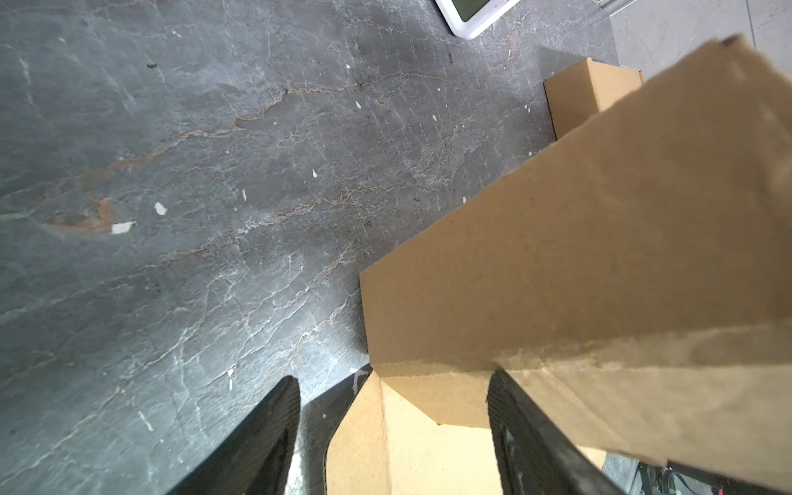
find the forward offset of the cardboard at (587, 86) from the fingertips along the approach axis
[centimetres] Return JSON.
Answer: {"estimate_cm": 29.9}
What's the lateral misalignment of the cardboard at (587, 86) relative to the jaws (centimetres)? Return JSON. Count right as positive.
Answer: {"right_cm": 23.0}
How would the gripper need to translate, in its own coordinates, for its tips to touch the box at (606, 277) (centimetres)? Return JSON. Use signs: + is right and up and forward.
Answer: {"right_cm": 5.0, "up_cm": 5.0, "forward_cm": -0.8}
